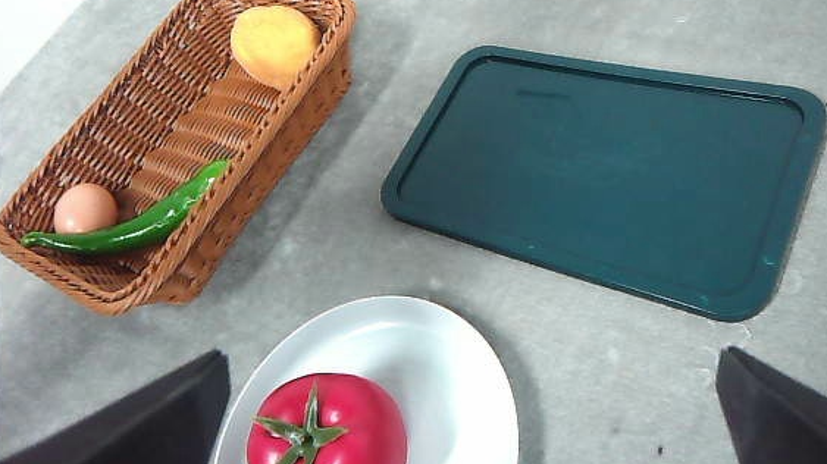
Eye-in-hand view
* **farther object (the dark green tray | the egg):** the egg
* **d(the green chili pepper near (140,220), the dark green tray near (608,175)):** 34.3 cm
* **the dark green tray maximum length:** 27.0 cm
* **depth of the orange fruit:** 51.1 cm
